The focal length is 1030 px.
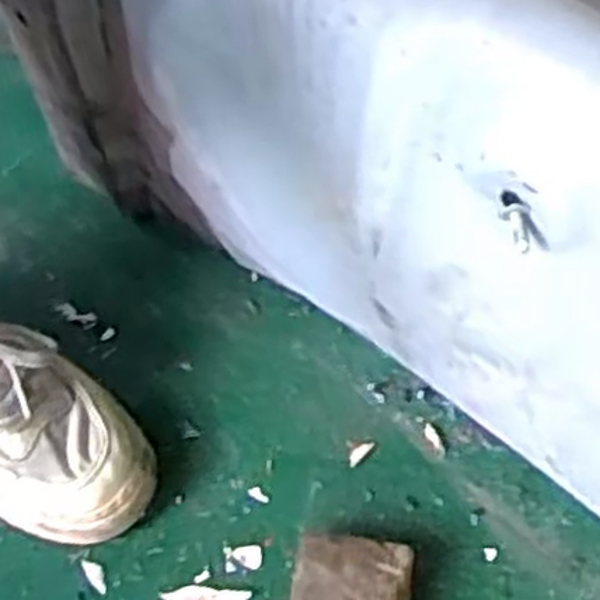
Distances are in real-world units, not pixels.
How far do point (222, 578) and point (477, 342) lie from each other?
0.25 meters

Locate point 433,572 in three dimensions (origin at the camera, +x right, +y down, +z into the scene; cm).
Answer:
(8.4, 17.2, 65.3)

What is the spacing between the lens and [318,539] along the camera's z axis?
64.6cm

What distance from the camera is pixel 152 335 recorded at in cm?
77.0

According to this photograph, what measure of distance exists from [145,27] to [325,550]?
0.33m

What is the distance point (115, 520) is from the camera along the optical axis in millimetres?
647

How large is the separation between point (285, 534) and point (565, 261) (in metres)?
0.31

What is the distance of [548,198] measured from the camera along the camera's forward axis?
0.42 metres

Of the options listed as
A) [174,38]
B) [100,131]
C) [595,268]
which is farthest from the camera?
[100,131]

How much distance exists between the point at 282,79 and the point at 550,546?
35.4cm

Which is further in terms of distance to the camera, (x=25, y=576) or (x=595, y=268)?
(x=25, y=576)

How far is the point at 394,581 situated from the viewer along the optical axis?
61.7cm

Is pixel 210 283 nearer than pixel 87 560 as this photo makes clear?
No

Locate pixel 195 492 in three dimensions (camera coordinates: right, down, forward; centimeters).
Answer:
(-7.0, 12.9, 68.8)

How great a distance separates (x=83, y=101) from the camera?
711 mm

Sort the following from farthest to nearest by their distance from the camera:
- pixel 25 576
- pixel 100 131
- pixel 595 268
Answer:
pixel 100 131 > pixel 25 576 > pixel 595 268

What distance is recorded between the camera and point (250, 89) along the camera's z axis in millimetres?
539

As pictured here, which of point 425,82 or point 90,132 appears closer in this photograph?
point 425,82

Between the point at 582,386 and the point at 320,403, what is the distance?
11.35 inches

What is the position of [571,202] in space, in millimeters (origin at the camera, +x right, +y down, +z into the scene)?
(107, -39, 411)

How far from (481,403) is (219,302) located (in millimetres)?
295

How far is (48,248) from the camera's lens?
0.82m

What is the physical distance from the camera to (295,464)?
70.0 cm
